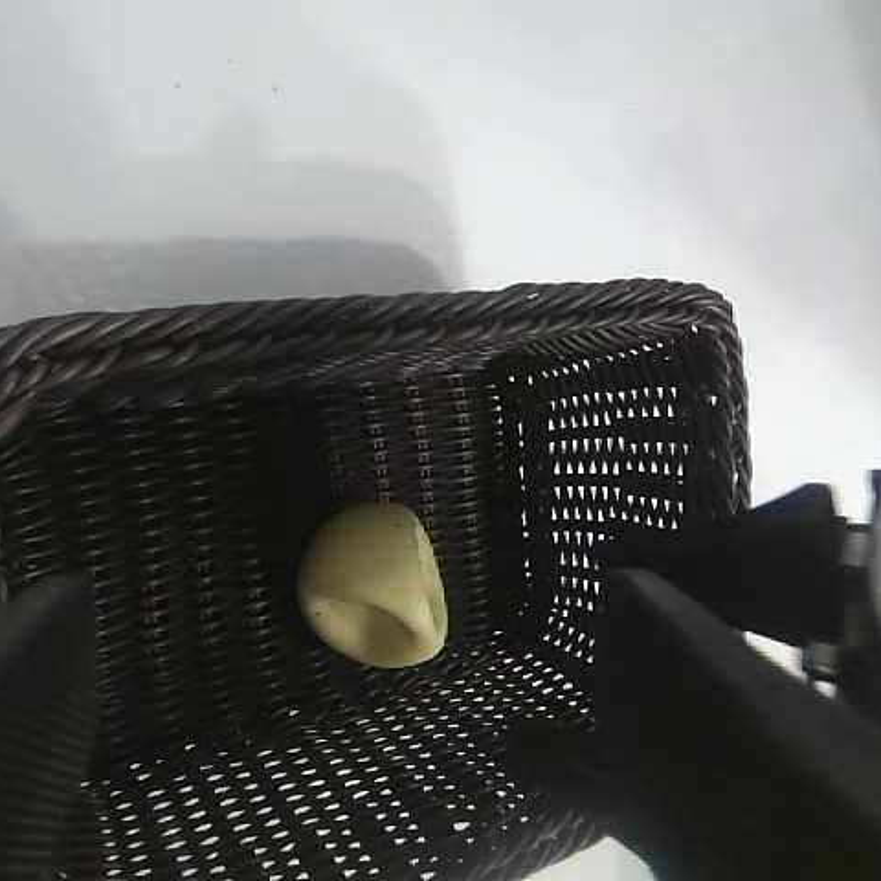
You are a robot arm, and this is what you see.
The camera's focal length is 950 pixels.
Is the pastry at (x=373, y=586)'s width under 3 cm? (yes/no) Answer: No.
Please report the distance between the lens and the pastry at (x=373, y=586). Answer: About 33.7 cm.
